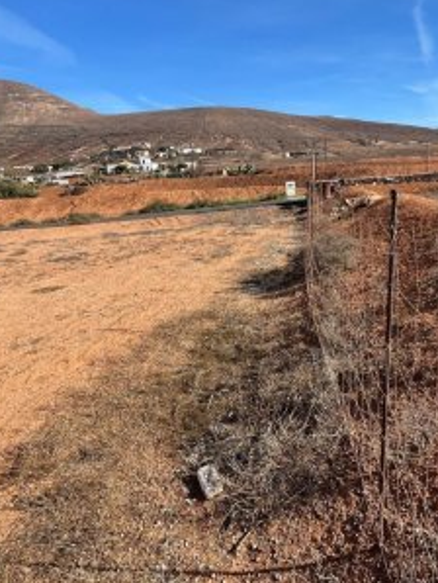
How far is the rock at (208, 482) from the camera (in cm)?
419.5
